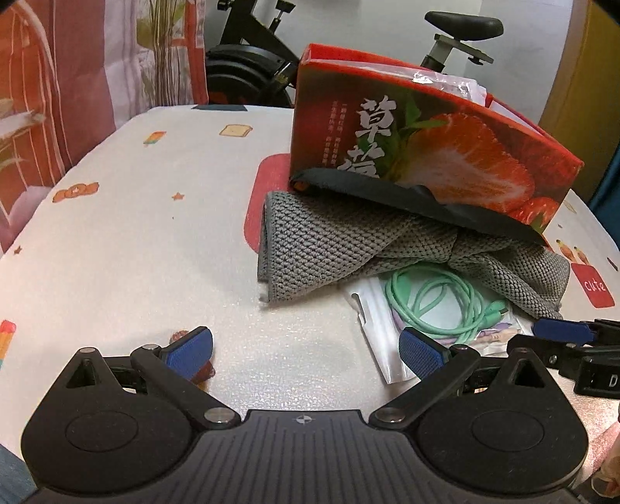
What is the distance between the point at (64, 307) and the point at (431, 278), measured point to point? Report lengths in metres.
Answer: 0.273 metres
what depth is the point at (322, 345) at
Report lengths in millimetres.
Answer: 168 millimetres
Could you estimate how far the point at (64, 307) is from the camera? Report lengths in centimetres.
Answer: 15.2 centimetres
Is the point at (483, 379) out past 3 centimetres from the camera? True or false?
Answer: true
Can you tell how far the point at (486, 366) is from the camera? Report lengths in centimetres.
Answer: 7.6 centimetres
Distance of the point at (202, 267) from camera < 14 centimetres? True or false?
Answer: false
